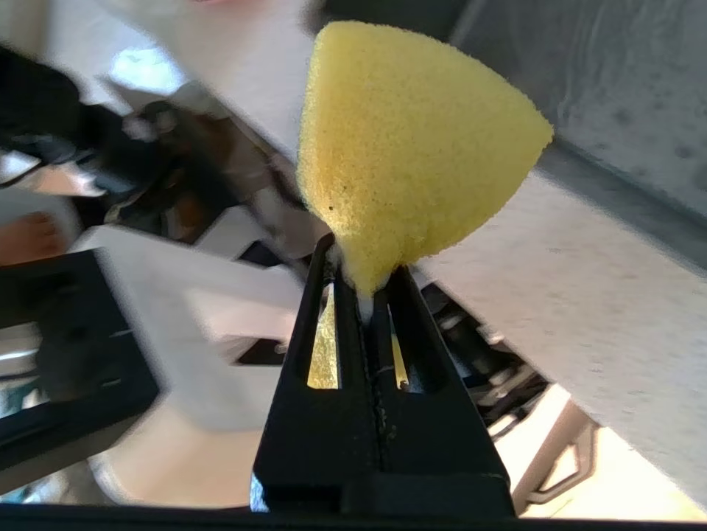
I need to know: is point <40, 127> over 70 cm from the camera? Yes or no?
No.
